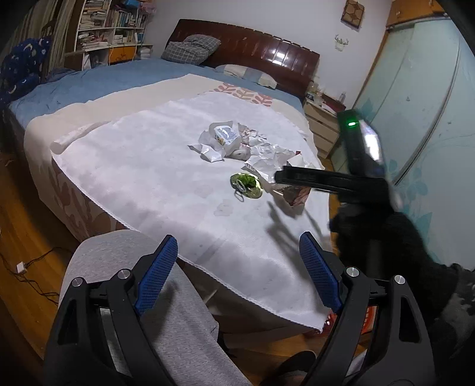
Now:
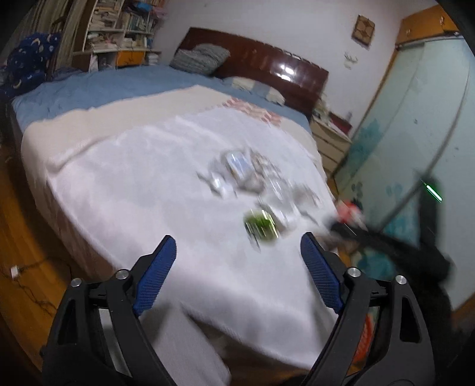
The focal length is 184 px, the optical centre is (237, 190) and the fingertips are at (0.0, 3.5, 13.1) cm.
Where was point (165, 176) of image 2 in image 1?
[160, 149]
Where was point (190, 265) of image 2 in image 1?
[178, 214]
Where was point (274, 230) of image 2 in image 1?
[259, 187]
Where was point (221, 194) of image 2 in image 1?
[210, 160]
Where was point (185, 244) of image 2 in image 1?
[174, 197]
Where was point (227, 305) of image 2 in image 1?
[213, 251]
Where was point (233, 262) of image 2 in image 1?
[219, 211]
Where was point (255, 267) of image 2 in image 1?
[240, 217]
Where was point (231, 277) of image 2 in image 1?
[217, 225]
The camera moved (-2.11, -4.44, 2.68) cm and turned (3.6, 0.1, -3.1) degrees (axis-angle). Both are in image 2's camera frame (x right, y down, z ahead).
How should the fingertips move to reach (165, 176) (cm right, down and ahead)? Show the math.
Same point in image 1: (160, 149)
Lens distortion: too large to triangulate
Depth by eye ≈ 31.9 cm
Right of the camera ≈ -13.3 cm
Down from the camera ≈ -2.7 cm
From the fingertips = (right, down, depth) - fingertips = (-13.3, -2.7, 31.9) - (0.0, 3.5, 13.1) = (-13.3, -6.2, 18.8) cm
Is that point where the fingertips would close? no
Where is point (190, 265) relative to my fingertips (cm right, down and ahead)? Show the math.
Same point in image 1: (178, 214)
Lens distortion: too large to triangulate
Depth by eye ≈ 18.2 cm
Right of the camera ≈ -5.1 cm
Down from the camera ≈ 8.1 cm
From the fingertips = (right, down, depth) - fingertips = (-5.1, 8.1, 18.2) - (0.0, 3.5, 13.1) = (-5.1, 4.6, 5.1) cm
Is that point where the fingertips would close? no
